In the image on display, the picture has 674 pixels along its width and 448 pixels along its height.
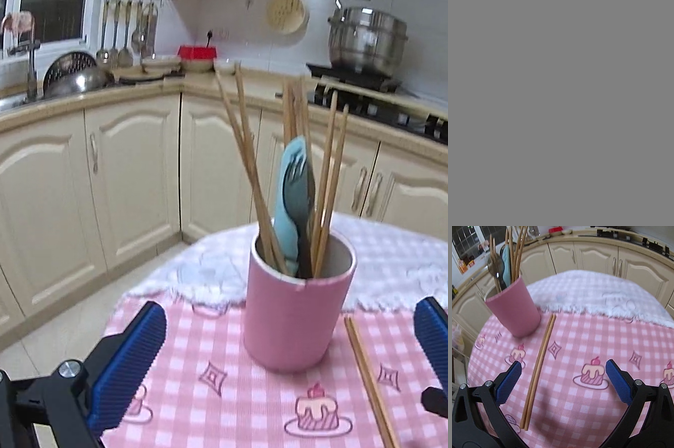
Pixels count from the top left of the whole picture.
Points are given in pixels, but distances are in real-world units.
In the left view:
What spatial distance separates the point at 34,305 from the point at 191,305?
100.1cm

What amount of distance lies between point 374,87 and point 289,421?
3.041ft

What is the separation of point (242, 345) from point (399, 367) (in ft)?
0.498

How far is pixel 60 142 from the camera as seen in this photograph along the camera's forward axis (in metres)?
0.882

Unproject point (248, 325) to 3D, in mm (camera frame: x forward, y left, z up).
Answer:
(251, -18, -85)

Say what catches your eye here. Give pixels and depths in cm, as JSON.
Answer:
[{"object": "pale blue utensil", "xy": [282, 208], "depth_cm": 24.6}]

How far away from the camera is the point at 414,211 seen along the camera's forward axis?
0.742 metres

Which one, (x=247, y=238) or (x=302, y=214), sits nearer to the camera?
(x=302, y=214)

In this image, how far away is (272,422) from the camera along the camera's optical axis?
0.205m

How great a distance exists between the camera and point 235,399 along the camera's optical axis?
0.224 m

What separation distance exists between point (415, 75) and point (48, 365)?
1834 millimetres

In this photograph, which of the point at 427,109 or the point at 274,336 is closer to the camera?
the point at 274,336

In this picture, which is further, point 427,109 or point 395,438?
point 427,109

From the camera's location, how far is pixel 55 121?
0.837 metres

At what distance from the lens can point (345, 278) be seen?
0.196 m

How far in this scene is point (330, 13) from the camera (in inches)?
44.85

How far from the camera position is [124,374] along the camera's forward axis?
0.083m

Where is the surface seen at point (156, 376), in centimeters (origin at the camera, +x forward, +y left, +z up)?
(24.0, 6.3, -12.8)
